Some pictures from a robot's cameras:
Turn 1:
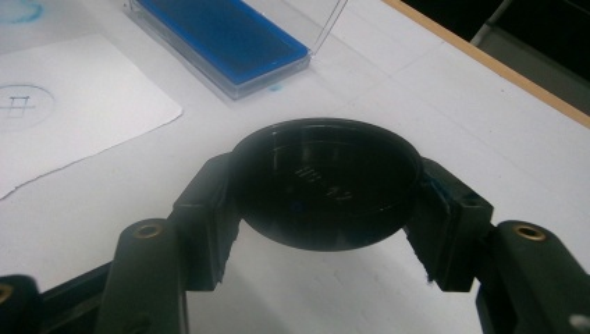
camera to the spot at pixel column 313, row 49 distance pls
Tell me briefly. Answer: Approximately 0.292 m.
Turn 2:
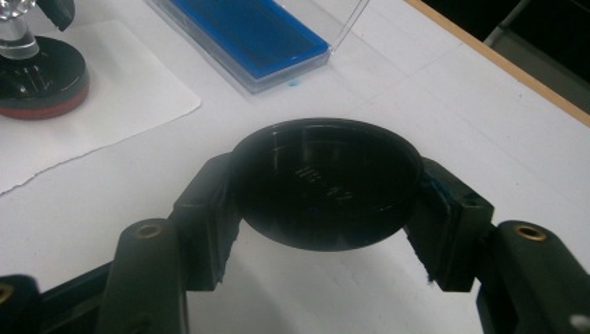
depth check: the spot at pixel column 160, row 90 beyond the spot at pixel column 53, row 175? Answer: yes
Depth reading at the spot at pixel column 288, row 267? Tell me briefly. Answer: I'd estimate 0.151 m.
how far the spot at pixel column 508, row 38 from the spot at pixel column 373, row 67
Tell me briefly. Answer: Estimated: 1.472 m.
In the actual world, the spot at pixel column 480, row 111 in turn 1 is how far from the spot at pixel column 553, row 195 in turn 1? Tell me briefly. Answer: That's roughly 0.098 m.
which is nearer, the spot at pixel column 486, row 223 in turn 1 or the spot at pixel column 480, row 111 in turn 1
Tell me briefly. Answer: The spot at pixel column 486, row 223 in turn 1 is closer to the camera.
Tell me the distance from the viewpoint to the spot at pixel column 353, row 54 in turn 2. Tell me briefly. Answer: The spot at pixel column 353, row 54 in turn 2 sits about 0.287 m away.
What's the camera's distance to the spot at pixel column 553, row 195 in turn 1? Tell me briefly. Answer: 0.247 m, roughly.
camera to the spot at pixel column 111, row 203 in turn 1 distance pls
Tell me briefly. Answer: I'd say 0.153 m.
